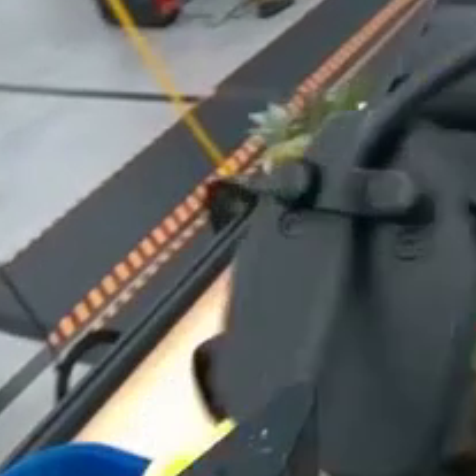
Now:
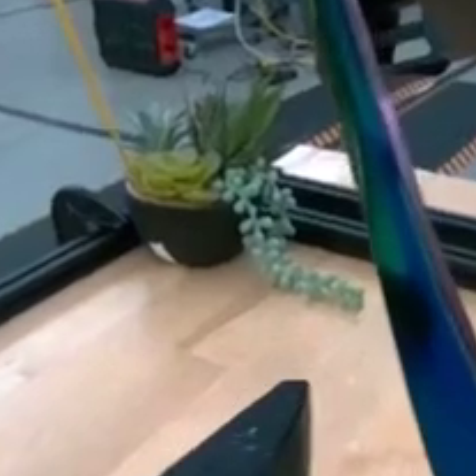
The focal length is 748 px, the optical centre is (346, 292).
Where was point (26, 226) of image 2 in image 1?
[84, 199]
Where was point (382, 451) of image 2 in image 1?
out of view
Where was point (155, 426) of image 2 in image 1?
hidden
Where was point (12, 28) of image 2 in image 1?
[5, 3]
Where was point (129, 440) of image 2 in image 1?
hidden
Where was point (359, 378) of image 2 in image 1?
hidden
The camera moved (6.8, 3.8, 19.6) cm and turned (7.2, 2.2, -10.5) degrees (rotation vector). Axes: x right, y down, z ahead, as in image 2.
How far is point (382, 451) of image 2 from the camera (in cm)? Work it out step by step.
Match in image 1: out of view, so can't triangulate
Depth ~ 38.6 cm
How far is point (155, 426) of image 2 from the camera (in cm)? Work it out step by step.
Match in image 1: hidden, so can't triangulate
Depth ~ 40.3 cm
